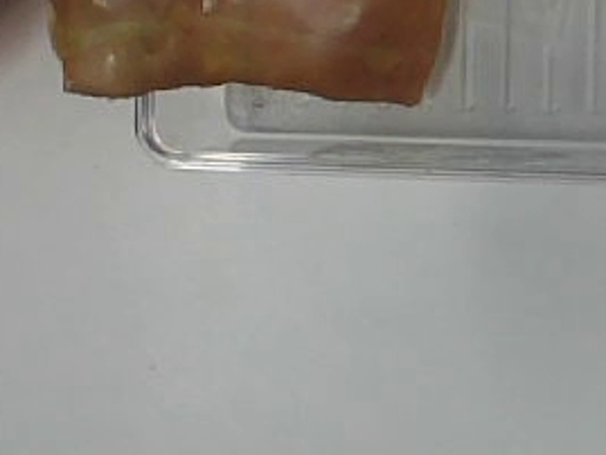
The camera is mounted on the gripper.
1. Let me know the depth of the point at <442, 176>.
The camera is 11.5 inches from the point at <442, 176>.
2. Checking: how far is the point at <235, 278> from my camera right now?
Estimated at 12.0 inches.
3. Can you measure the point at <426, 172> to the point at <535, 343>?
2.1 inches or so.
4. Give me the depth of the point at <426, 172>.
About 11.5 inches.
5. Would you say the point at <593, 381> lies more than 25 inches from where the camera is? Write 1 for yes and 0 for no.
0
